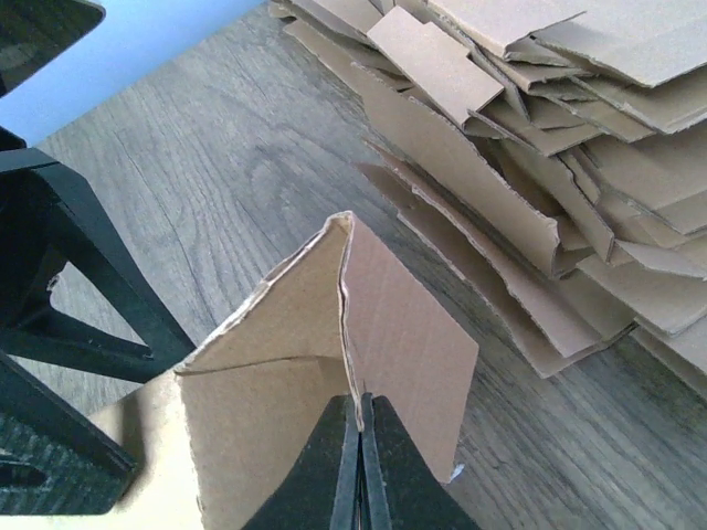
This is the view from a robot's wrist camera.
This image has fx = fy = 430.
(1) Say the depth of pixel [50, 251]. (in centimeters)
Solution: 13.7 cm.
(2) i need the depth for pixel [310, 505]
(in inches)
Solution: 2.1 in.
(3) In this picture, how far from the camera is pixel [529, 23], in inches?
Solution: 8.6 in.
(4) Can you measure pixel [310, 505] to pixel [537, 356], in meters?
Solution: 0.175 m.
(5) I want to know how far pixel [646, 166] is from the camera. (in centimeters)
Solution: 25.4 cm.
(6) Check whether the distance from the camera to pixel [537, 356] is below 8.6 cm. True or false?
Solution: False.
